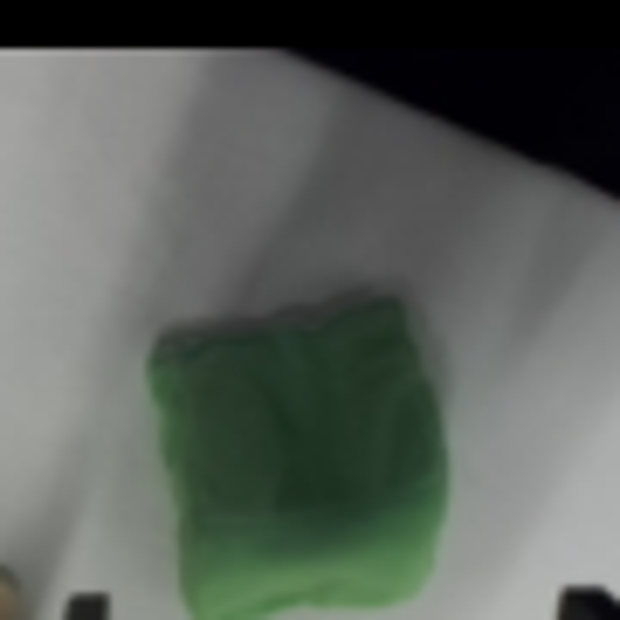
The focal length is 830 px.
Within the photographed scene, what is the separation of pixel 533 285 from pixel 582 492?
7.1 centimetres

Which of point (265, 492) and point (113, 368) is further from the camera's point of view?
point (113, 368)

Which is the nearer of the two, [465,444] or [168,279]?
[168,279]

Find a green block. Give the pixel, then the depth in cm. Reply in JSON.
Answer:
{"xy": [299, 458], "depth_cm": 22.8}

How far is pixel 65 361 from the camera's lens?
25.1cm

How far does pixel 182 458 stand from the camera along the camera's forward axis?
0.755 ft

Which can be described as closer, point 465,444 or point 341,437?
point 341,437

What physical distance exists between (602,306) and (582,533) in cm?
7.5

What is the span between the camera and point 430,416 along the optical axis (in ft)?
0.788

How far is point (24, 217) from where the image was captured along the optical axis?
246mm

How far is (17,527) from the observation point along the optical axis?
252 millimetres

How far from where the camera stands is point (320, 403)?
0.782 ft

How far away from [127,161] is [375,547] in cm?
13.1

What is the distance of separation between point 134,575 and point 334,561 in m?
0.077

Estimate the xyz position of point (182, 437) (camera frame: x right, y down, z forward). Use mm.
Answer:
(-36, 35, 233)

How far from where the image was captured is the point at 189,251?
0.256m

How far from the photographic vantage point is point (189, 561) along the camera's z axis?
222mm

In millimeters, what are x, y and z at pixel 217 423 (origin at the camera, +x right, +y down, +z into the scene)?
(-26, 31, 233)
